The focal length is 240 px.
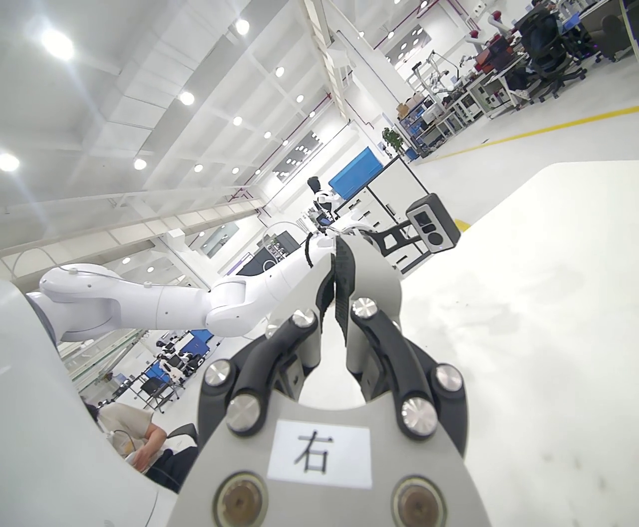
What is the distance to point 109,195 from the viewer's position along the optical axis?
3432 millimetres

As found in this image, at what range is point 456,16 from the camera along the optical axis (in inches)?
185.66

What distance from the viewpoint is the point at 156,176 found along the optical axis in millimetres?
3978

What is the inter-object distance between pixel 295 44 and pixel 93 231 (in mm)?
4552

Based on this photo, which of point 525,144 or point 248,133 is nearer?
point 525,144

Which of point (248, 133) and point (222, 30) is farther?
point (248, 133)

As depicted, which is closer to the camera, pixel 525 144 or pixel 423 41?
pixel 525 144

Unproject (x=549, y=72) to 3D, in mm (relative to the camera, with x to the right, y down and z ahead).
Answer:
(2773, -2190, 2744)

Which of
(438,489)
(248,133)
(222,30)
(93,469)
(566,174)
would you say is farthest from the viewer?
(248,133)

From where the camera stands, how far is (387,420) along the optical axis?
57 mm

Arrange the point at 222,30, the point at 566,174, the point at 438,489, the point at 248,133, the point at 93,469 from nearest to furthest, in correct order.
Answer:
the point at 438,489 < the point at 93,469 < the point at 566,174 < the point at 222,30 < the point at 248,133

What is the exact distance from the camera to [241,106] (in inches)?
165.58

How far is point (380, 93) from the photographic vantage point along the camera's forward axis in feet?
14.689

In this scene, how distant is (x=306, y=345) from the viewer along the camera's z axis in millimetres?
81

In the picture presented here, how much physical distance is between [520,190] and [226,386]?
657 millimetres

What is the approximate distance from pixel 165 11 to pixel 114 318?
349.2 centimetres

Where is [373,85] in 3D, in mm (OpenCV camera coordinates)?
(916, -3091, 4435)

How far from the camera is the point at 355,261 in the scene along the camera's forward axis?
0.102 meters

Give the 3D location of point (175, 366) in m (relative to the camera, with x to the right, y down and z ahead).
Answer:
(-2.625, 2.048, 4.058)

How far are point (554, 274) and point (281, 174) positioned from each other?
20.139 ft

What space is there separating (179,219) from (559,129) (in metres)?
5.960

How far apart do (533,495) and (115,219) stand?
5.319 m

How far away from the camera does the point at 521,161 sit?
216.9cm
